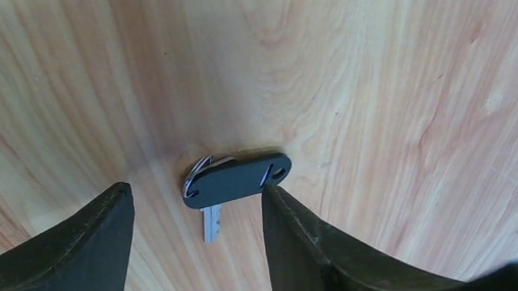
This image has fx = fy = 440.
(1) How far should the end effector advance along its axis to be level with the silver blade? Tell me briefly.
Solution: The silver blade: 1.3 centimetres.
(2) how much to nudge the hand left or right for the silver blade
Tell me briefly.
Solution: 1.1 centimetres to the right, approximately.
